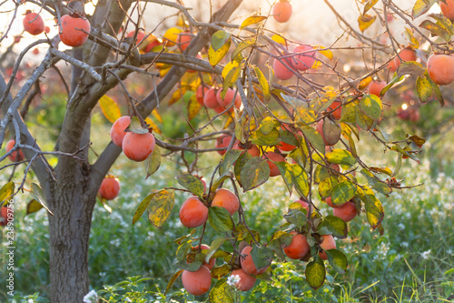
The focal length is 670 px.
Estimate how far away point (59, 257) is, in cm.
205.5
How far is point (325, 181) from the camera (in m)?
1.543
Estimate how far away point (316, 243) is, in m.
1.469
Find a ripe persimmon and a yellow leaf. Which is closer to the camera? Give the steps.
Ripe persimmon: pixel (138, 146), depth ≈ 144.0 cm
Yellow leaf: pixel (109, 108), depth ≈ 198.7 cm
Compare the depths: 144.0 < 198.7
Closer: ripe persimmon
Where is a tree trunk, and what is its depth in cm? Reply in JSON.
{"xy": [70, 240], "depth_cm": 205.4}
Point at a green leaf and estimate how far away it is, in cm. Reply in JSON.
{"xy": [161, 207], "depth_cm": 144.7}
